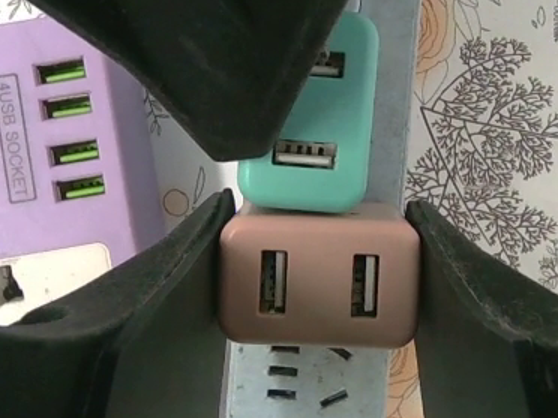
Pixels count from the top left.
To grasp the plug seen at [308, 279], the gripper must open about 0.025 meters.
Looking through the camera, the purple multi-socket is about 0.155 meters away.
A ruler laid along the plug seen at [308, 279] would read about 0.038 meters.
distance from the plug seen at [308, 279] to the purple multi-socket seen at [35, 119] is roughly 0.090 meters
